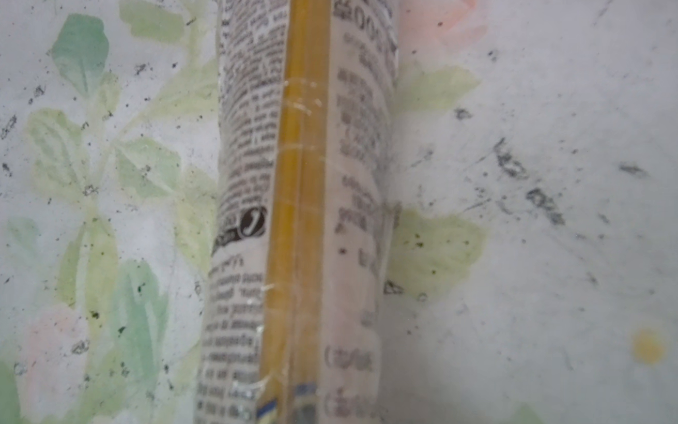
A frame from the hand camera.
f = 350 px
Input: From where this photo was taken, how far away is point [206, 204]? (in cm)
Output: 12.8 cm
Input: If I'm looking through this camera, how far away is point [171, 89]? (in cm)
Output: 15.1 cm
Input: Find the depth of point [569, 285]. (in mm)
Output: 110 mm
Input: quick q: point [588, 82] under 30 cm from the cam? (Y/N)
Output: Y
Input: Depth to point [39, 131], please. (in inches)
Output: 5.9 in
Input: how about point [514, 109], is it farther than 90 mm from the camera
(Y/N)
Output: Y
